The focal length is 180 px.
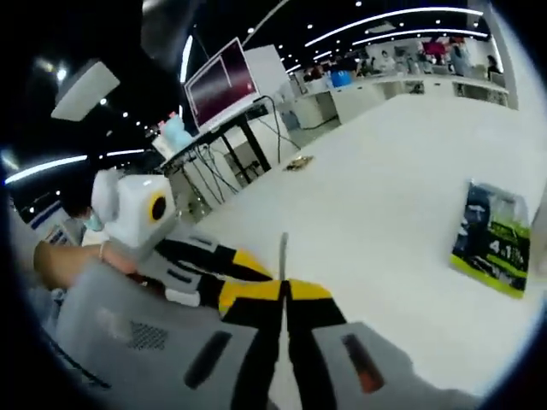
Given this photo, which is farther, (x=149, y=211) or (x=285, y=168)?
(x=285, y=168)

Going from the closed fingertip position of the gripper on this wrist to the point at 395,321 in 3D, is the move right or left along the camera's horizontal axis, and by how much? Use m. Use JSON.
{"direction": "right", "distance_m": 0.082}

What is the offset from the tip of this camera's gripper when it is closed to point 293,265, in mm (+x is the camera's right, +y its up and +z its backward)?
(1, -21, -73)

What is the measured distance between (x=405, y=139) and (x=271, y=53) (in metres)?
5.066

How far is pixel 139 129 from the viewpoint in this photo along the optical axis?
352.5 centimetres

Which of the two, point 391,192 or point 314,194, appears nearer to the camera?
point 391,192

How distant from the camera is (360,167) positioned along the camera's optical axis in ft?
1.002

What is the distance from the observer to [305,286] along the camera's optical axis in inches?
3.64

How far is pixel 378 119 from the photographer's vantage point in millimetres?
491

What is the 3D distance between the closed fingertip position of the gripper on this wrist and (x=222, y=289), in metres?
0.074

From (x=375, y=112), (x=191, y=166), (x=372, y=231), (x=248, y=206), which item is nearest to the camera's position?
(x=372, y=231)

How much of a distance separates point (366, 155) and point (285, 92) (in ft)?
13.758

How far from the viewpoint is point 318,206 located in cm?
26.9

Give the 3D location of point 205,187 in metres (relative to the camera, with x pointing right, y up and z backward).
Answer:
(-0.773, 0.131, -1.660)

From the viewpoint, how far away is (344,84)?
93.85 inches

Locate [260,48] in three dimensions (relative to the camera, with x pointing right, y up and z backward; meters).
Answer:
(-0.614, 4.034, -3.425)

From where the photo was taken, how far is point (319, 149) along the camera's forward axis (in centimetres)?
45.8

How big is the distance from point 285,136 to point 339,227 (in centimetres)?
200.7

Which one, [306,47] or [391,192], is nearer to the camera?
[391,192]

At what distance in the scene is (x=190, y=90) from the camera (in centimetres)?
58.3

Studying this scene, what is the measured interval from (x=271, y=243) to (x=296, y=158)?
0.285 m

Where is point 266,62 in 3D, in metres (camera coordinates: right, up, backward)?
(-0.449, 3.593, -3.633)

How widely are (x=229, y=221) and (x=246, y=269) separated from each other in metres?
0.185

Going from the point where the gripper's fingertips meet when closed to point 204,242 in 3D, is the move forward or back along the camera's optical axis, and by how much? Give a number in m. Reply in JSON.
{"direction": "forward", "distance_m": 0.052}

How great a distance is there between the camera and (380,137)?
372 millimetres

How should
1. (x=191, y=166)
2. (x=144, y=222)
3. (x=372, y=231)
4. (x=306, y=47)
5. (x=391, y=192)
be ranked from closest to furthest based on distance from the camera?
1. (x=144, y=222)
2. (x=372, y=231)
3. (x=391, y=192)
4. (x=191, y=166)
5. (x=306, y=47)

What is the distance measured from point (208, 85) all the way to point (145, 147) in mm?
4980
